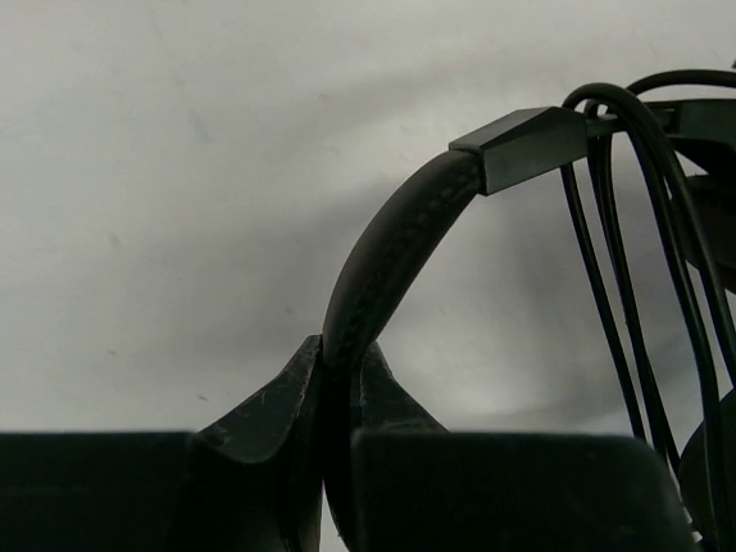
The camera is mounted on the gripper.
Tell me the distance from the viewpoint to the headband at <384, 256>.
Options: 7.3 centimetres | 11.1 centimetres
11.1 centimetres

Camera distance of pixel <187, 280>?
Options: 95.3 centimetres | 22.9 centimetres | 46.8 centimetres
22.9 centimetres

the depth at pixel <371, 349>?
Options: 50.2 centimetres | 12.7 centimetres | 25.2 centimetres | 6.4 centimetres
12.7 centimetres

What depth would a depth sensor at the camera report for pixel <241, 145>?
Options: 35.9 centimetres | 58.6 centimetres | 22.0 centimetres
22.0 centimetres

If I'm looking through this camera, how far away is pixel <176, 197>?
Options: 22.4 centimetres | 43.1 centimetres | 83.1 centimetres | 11.6 centimetres
22.4 centimetres

How much extra distance from the camera does pixel <523, 310> have compared with pixel <698, 483>?
Options: 3.4 centimetres | 10.7 centimetres | 5.0 centimetres | 7.3 centimetres
7.3 centimetres

Pixel <185, 425> is how far from the camera?
Options: 24.0 centimetres | 16.0 centimetres
24.0 centimetres

Not the pixel distance, the real one: how far is pixel <371, 349> from the headband at <384, 256>?
Options: 5.5 centimetres | 1.4 centimetres | 0.7 centimetres | 2.8 centimetres
2.8 centimetres

